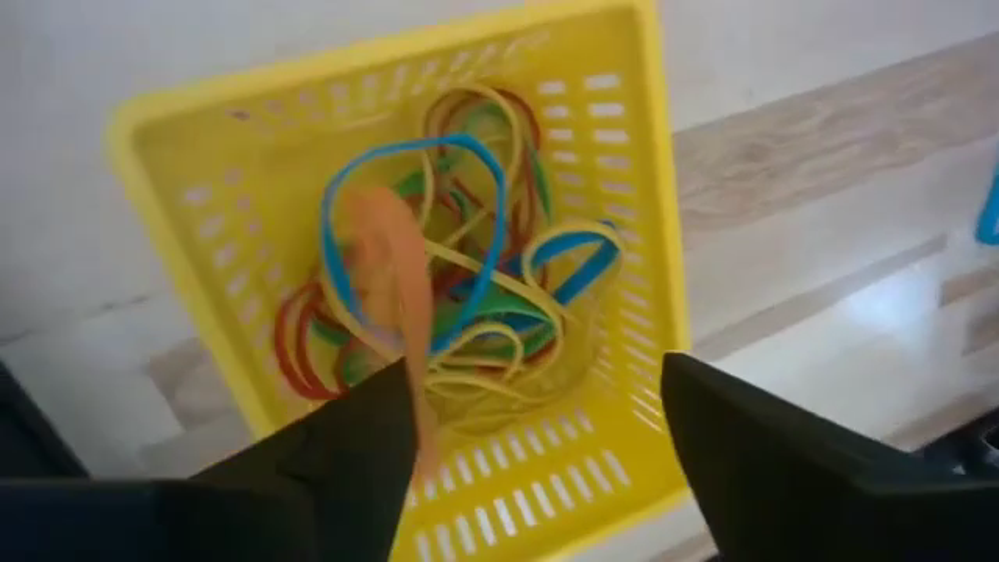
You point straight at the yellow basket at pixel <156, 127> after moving 73 millimeters left and 51 millimeters up.
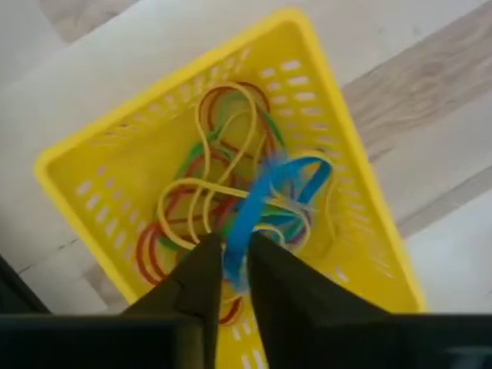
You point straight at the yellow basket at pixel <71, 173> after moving 65 millimeters left and 15 millimeters up.
